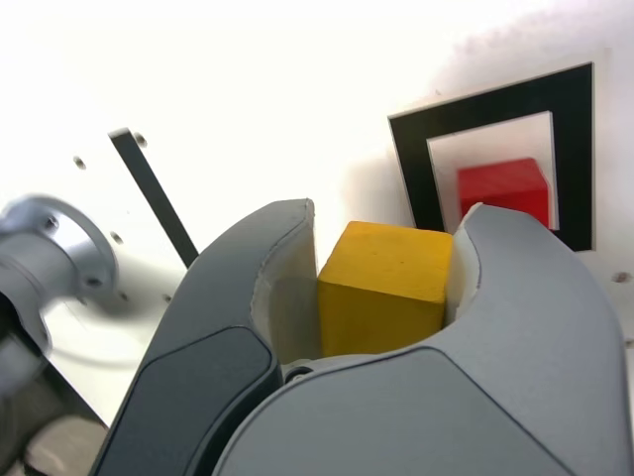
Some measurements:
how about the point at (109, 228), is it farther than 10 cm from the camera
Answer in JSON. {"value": true}
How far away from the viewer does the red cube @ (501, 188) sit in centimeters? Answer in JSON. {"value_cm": 18.6}
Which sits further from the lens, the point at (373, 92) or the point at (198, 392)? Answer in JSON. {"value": "point at (373, 92)"}
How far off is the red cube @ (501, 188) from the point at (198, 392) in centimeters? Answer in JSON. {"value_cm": 17.1}
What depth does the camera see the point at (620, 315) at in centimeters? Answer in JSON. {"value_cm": 24.2}
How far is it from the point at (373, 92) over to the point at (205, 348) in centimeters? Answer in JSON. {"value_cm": 17.9}
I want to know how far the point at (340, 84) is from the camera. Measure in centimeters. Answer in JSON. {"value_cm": 21.4}
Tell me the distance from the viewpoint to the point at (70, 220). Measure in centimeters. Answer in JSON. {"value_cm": 31.4}
